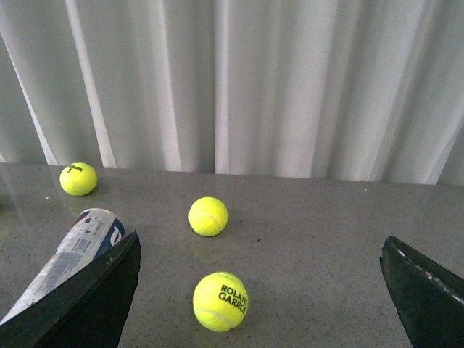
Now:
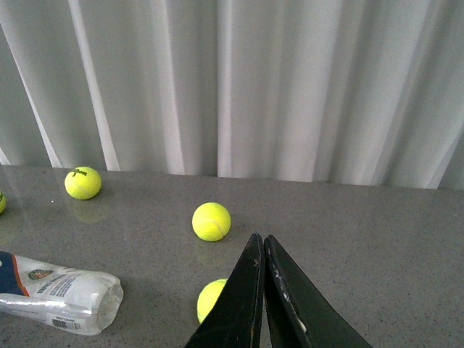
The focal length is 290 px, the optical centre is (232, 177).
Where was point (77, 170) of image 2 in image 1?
[72, 165]
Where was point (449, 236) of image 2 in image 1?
[449, 230]
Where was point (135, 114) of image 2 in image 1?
[132, 110]
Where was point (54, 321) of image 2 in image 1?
hidden
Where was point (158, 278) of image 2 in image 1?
[154, 272]
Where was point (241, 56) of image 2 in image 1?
[237, 50]
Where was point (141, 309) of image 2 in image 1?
[136, 303]
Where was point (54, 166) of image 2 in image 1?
[49, 163]
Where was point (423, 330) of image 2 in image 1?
hidden
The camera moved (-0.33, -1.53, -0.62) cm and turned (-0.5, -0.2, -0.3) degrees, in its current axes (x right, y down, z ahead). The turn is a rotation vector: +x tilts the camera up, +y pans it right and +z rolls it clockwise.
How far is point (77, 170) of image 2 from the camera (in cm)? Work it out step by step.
Same point in image 1: (72, 165)
Lens distortion: small
With the camera's turn undone = (72, 165) rotated by (0.5, 0.2, 0.3) degrees = (73, 162)
Parallax in y = 162 - 170 = -8 px, too small to triangulate
Estimated depth ≈ 59.9 cm
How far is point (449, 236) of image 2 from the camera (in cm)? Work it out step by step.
Same point in image 1: (449, 230)
Lens distortion: small
With the camera's turn undone = (449, 230) rotated by (0.5, 0.2, 0.3) degrees = (450, 229)
Parallax in y = 229 - 236 = -7 px, too small to triangulate
Estimated depth ≈ 54.3 cm
